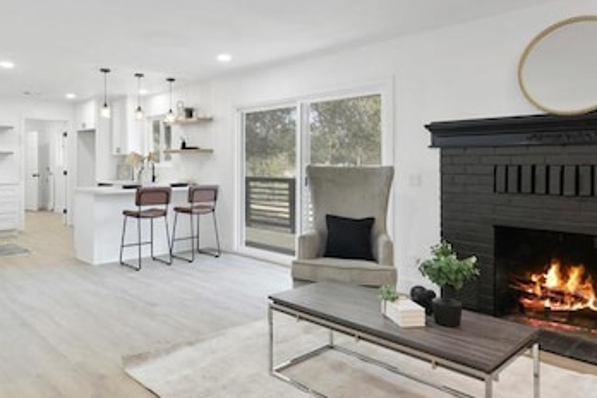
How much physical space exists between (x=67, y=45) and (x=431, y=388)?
421 centimetres

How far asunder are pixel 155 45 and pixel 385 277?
3.04 meters

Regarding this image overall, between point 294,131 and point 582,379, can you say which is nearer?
point 582,379

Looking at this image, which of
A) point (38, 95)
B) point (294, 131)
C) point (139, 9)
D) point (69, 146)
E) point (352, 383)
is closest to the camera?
point (352, 383)

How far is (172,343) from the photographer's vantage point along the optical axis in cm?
304

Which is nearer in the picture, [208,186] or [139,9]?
[139,9]

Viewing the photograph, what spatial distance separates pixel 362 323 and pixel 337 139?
303 centimetres

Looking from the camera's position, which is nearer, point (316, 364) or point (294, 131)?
point (316, 364)

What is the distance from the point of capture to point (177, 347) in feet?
9.76

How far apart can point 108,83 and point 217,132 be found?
179cm

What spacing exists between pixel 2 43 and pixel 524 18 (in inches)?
180

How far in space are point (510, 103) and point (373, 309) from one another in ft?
7.16

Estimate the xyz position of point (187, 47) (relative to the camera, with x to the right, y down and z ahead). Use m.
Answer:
(-1.13, -1.53, 4.45)

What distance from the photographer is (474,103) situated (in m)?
3.93

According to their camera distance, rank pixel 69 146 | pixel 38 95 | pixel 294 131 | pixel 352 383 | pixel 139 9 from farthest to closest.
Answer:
pixel 69 146
pixel 38 95
pixel 294 131
pixel 139 9
pixel 352 383

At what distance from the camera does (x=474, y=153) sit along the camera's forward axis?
3853 millimetres

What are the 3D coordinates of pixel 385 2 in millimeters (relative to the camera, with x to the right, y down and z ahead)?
(606, -1443, 3395)

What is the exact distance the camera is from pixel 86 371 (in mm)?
2617

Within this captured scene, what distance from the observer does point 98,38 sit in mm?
4024

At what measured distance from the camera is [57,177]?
985 cm

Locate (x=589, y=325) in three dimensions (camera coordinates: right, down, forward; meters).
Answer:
(2.03, 0.88, 3.67)

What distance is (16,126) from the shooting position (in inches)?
304

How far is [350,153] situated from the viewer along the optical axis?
193 inches
